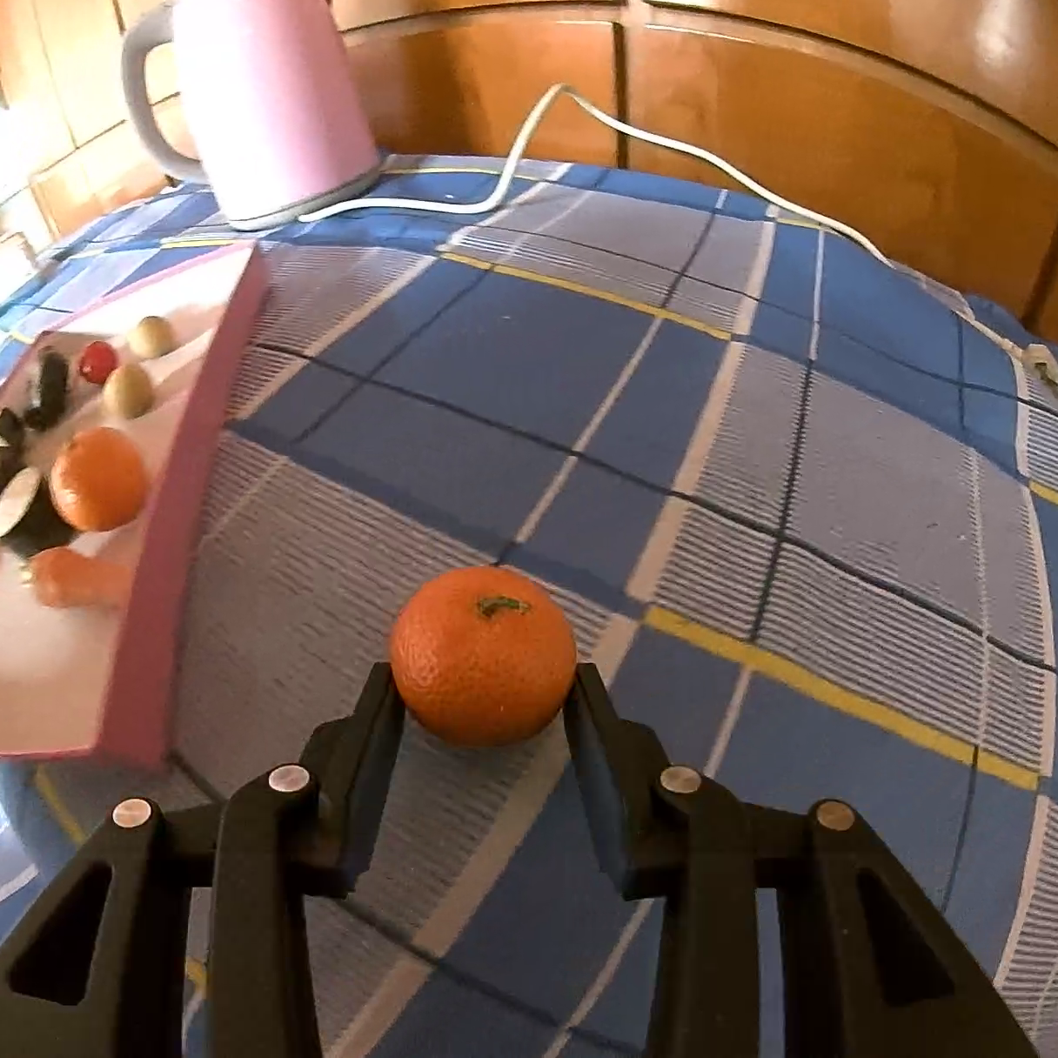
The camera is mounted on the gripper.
> Would you mind estimating how wide the tangerine seen at (482, 647) is? Use a full sentence.
The estimated width of the tangerine seen at (482, 647) is 36 mm.
> Farther one, the pink kettle or the tangerine seen at (482, 647)? Use a full sentence.
Checking the pink kettle against the tangerine seen at (482, 647), the farther from the camera turns out to be the pink kettle.
> distance from the pink kettle seen at (274, 113) to the tangerine seen at (482, 647)? Use a full sentence.
The segment joining the pink kettle seen at (274, 113) and the tangerine seen at (482, 647) has a length of 416 mm.
